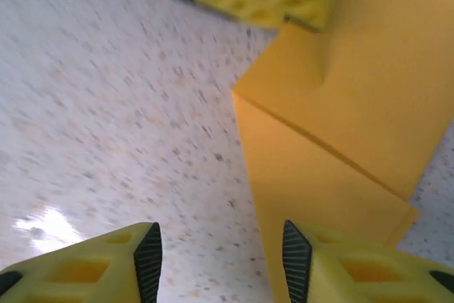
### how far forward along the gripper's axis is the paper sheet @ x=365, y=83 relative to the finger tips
8.1 cm

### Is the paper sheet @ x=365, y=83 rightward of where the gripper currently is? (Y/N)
Y

